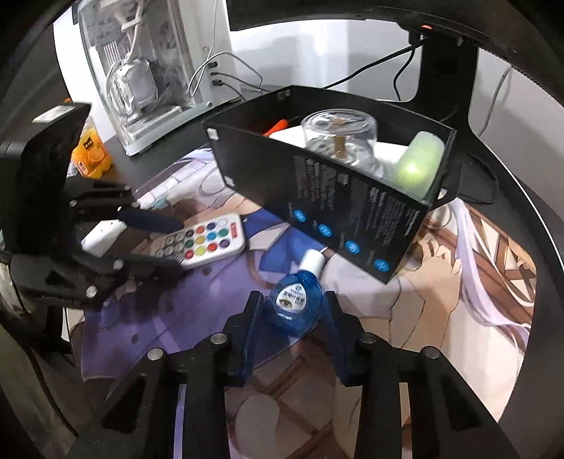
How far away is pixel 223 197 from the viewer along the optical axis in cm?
19.6

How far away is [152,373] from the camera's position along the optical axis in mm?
53

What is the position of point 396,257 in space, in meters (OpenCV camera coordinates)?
(0.056, 0.007, 0.106)

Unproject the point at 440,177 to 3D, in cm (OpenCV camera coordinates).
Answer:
(7.1, -3.2, 8.2)

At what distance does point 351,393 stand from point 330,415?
1.7 centimetres

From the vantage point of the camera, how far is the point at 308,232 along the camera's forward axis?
0.154 meters

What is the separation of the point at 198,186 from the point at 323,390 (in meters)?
0.218

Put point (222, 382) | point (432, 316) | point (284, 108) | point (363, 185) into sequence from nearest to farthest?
1. point (222, 382)
2. point (363, 185)
3. point (432, 316)
4. point (284, 108)

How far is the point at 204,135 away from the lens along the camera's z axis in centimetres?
29.6

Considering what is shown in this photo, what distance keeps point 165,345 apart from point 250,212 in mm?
126

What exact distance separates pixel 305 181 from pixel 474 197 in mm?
204

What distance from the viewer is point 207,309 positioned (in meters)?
0.133

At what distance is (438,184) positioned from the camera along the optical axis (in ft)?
0.265

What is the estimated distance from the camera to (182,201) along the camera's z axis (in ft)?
0.660

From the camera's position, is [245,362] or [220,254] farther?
[220,254]

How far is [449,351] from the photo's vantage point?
0.098 m

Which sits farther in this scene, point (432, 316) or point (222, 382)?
point (432, 316)

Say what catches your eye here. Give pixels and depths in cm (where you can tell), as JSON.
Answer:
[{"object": "orange bottle", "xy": [90, 152]}, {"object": "white PC case", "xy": [148, 71]}, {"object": "blue eye-drop bottle", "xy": [296, 300], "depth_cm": 11.4}, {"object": "green case", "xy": [420, 162], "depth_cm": 7.8}, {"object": "clear jar", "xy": [340, 138]}, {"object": "black box", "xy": [353, 215], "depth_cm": 10.9}]
